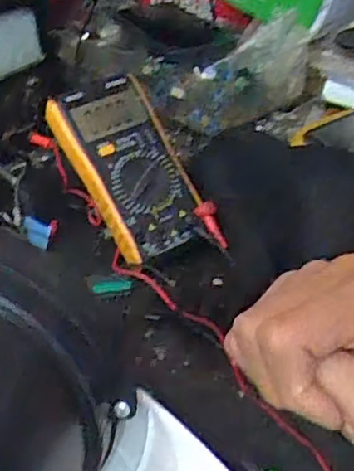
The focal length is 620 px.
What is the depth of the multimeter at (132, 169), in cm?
52.9
